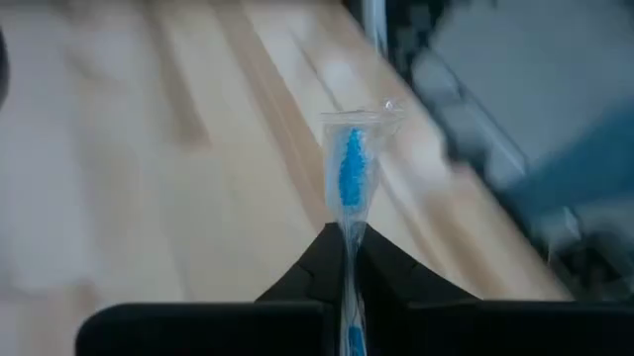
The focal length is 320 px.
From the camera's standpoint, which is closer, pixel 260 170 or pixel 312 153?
pixel 260 170

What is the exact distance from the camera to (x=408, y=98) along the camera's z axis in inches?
13.41

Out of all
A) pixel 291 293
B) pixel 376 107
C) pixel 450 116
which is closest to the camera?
pixel 291 293

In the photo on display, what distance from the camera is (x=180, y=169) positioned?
0.223 meters

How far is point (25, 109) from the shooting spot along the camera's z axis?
0.217 meters

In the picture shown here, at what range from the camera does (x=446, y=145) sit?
31.5 cm

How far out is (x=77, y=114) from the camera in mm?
225

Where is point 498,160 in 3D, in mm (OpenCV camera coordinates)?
(182, -21, 323)

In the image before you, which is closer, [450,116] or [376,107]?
[376,107]

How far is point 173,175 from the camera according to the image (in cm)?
22.0

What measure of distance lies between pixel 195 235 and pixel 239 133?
9.1 centimetres

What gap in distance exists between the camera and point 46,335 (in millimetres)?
155

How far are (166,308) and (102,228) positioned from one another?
0.628 feet

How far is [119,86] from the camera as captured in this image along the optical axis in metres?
0.248

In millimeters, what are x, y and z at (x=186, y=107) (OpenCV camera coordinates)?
(-105, -59, 255)

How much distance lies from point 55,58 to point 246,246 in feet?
0.695

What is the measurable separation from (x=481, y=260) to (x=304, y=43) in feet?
0.894

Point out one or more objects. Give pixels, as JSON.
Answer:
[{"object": "wrapped blue-bristled brush", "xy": [352, 178]}]
